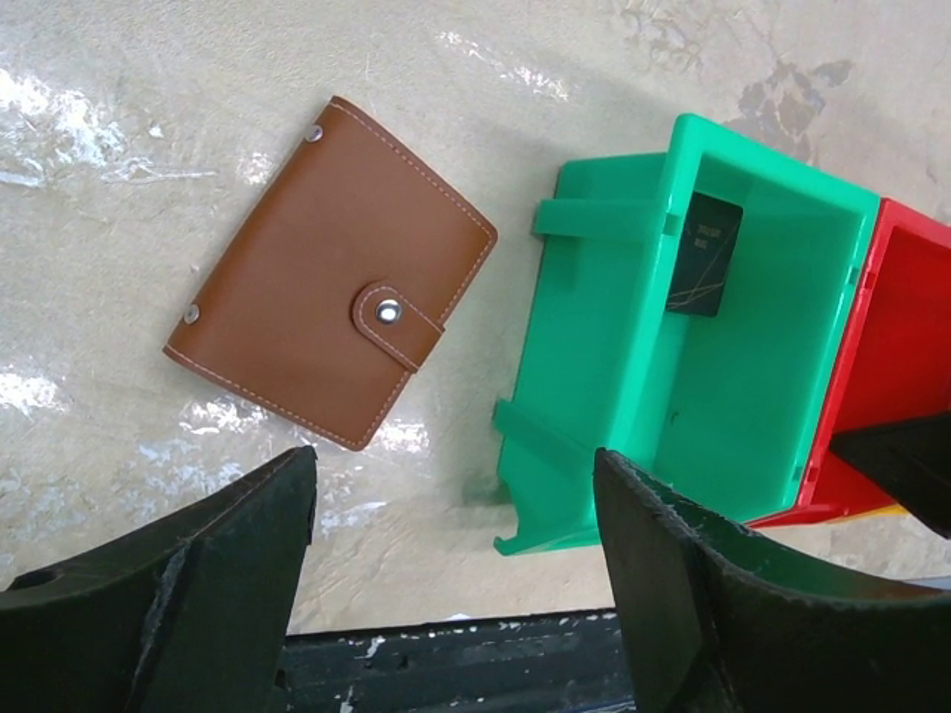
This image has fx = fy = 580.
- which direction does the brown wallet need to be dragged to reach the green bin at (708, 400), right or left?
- Right
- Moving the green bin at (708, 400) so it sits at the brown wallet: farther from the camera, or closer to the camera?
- Closer
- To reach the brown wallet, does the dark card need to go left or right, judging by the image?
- Left
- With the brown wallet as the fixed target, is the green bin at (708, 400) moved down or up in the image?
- Up
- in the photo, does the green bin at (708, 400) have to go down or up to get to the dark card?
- Up
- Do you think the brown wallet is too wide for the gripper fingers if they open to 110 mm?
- No
